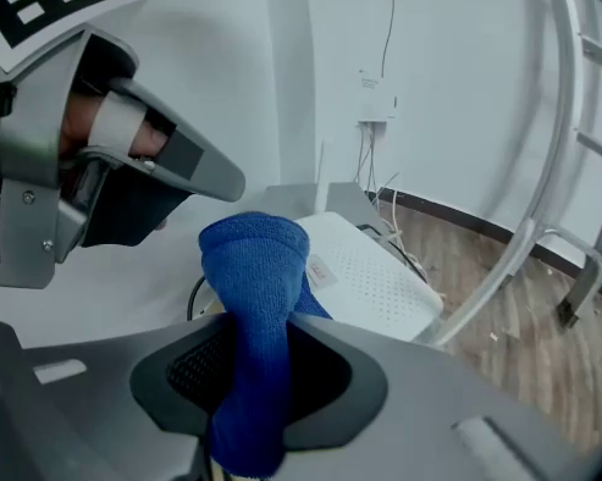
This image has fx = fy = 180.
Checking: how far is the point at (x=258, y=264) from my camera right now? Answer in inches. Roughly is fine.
4 inches
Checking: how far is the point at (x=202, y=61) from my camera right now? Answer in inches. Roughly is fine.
8 inches
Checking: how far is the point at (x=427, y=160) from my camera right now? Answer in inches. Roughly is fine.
34 inches
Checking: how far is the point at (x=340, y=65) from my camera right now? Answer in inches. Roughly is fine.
16 inches
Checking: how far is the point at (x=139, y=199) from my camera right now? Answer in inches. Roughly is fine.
3 inches
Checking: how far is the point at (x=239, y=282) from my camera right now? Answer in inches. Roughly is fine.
4 inches
